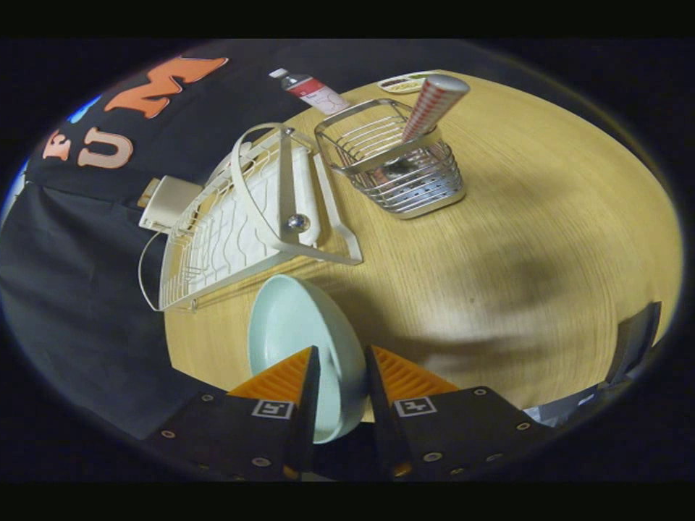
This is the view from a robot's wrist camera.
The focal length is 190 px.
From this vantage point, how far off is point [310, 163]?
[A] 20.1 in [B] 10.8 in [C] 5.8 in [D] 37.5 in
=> [B] 10.8 in
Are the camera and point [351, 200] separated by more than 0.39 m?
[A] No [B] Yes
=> [A] No
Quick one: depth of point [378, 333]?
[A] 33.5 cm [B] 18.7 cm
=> [B] 18.7 cm
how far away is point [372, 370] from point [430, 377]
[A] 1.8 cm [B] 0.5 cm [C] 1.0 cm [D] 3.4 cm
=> [D] 3.4 cm
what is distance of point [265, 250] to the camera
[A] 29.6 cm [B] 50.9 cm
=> [A] 29.6 cm
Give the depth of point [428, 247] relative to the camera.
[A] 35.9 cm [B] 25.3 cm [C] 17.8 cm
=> [C] 17.8 cm
